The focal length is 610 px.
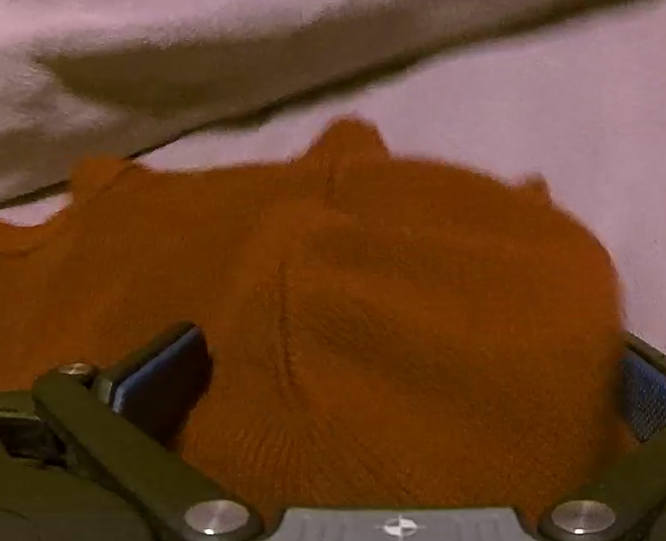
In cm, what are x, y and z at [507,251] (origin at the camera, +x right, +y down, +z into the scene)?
(3.8, -0.4, 13.3)

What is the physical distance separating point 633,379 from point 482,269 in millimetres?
41

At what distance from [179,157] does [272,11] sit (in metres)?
0.075

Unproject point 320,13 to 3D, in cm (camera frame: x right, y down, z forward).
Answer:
(-0.6, -10.1, 23.2)

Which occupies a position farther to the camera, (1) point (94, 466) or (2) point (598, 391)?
(2) point (598, 391)

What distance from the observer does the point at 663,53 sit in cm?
18.8

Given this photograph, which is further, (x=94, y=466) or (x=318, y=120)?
(x=318, y=120)

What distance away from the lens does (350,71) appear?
0.815ft

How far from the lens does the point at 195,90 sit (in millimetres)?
256

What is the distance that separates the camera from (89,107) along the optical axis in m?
0.266

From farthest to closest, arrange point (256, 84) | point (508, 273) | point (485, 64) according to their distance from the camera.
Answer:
point (256, 84)
point (485, 64)
point (508, 273)

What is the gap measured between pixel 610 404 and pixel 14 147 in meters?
0.286

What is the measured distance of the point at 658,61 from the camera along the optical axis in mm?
187

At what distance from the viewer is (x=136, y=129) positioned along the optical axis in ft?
0.885

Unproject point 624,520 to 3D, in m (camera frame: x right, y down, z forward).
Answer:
(0.030, 0.027, 0.057)

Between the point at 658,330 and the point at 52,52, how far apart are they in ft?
0.876

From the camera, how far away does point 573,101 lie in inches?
7.63

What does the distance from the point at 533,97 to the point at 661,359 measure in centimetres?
13.0

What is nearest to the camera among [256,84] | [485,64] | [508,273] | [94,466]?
[94,466]

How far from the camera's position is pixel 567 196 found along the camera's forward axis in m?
0.170

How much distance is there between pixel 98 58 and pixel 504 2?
17.7 cm

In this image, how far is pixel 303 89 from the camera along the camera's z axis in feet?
0.837

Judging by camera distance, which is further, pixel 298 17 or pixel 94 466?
pixel 298 17
